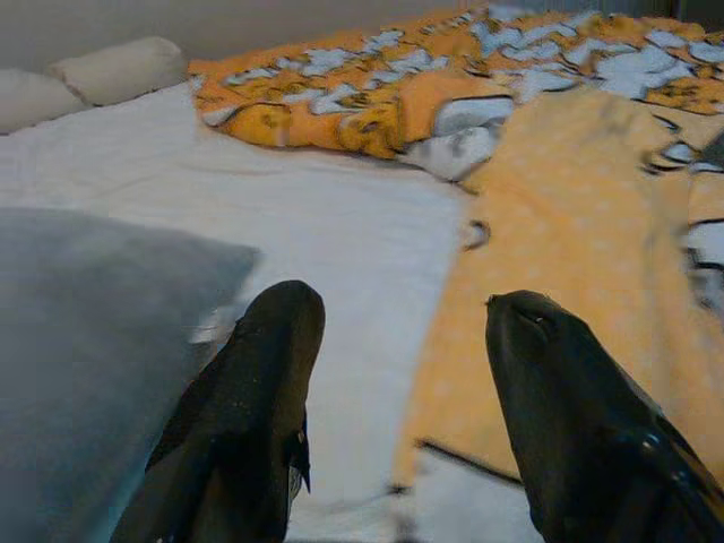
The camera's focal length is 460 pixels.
Q: Report the depth value at the surface at 442,189. I need it in cm.
A: 51.6 cm, roughly.
Q: Report the depth value at the surface at 473,487. I need it in cm.
A: 26.2 cm, roughly.
Q: Report the depth value at the surface at 84,161. I need it in cm.
A: 80.4 cm, roughly.
Q: Report the depth value at the surface at 423,289. I need it in cm.
A: 39.7 cm, roughly.
